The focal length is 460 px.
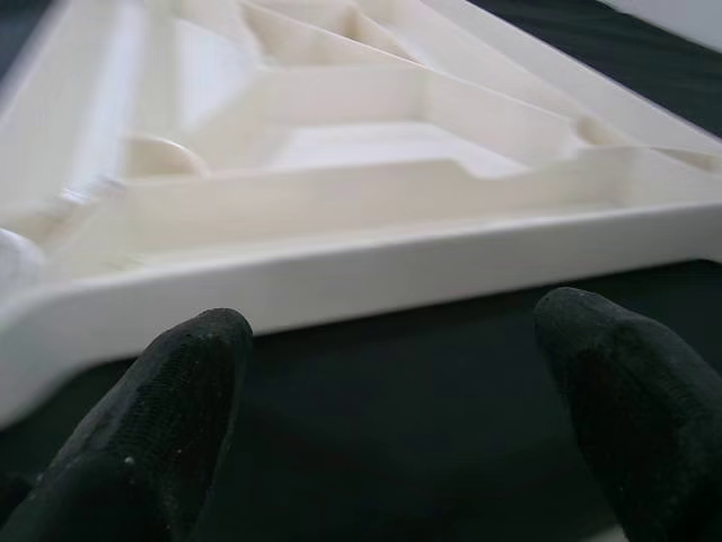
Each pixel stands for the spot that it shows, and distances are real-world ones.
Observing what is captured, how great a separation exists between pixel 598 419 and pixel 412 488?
2.87 inches

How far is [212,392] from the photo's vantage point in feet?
0.251

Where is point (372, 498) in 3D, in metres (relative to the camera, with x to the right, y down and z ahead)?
(0.003, 0.064, 0.129)

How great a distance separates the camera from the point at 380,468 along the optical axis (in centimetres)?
13.5

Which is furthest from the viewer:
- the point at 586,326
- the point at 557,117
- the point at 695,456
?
the point at 557,117

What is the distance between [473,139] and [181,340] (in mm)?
230

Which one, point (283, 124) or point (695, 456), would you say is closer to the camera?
point (695, 456)

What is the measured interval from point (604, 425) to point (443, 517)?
0.238 feet

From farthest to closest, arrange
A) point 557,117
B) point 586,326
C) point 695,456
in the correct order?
point 557,117 > point 586,326 > point 695,456

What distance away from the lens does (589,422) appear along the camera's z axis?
0.079 m

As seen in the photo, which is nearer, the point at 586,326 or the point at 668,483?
the point at 668,483

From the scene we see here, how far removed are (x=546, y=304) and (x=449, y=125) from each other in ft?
0.652

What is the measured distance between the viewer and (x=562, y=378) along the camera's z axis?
88mm

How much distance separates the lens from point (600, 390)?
2.98 inches

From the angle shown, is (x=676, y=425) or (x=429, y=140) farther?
(x=429, y=140)

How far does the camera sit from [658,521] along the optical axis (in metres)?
0.063

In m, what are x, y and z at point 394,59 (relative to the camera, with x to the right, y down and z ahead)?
(0.019, -0.126, 0.273)

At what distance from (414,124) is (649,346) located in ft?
0.768

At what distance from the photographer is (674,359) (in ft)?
0.216

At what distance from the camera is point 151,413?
0.064 meters

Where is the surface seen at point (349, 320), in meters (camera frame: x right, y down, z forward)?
(-0.005, 0.017, 0.163)

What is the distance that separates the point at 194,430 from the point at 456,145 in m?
0.234

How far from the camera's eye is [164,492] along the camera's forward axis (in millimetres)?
61
